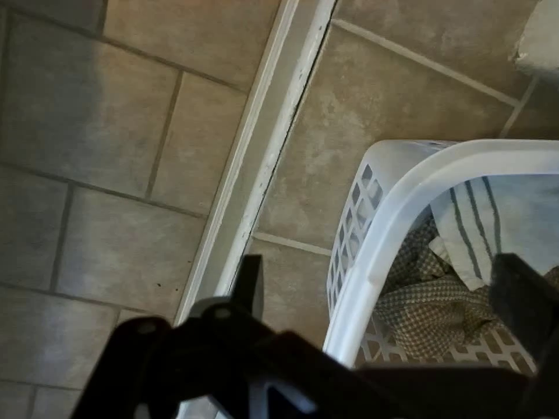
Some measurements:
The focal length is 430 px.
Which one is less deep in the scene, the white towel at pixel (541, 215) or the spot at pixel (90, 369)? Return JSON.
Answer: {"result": "white towel at pixel (541, 215)"}
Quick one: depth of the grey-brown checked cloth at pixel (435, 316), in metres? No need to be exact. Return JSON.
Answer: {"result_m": 0.62}
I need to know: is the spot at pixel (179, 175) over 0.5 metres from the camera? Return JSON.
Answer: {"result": true}
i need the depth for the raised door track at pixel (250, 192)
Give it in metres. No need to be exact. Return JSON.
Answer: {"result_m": 0.62}
